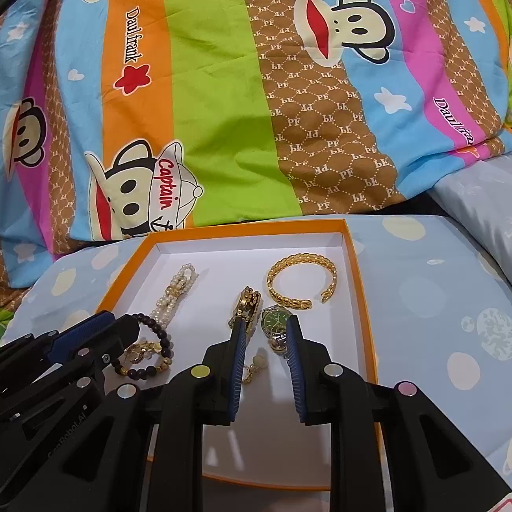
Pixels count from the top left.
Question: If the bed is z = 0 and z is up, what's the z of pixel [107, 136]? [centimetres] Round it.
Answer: 15 centimeters

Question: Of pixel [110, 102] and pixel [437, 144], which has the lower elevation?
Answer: Pixel [437, 144]

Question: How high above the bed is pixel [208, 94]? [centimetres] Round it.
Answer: 16 centimeters

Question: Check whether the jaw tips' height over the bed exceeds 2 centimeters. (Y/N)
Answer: Y

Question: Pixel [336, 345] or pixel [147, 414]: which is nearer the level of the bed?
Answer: Pixel [336, 345]

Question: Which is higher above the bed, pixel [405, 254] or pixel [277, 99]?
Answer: Pixel [277, 99]

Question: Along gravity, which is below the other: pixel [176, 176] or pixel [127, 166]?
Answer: Pixel [176, 176]

